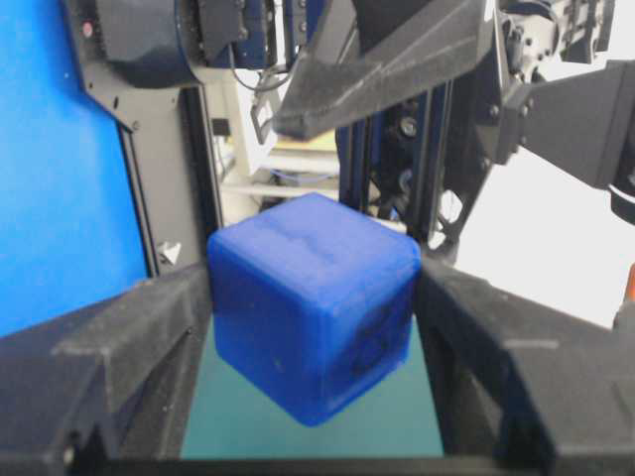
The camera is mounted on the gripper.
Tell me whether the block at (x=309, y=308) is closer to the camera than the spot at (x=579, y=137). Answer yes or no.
Yes
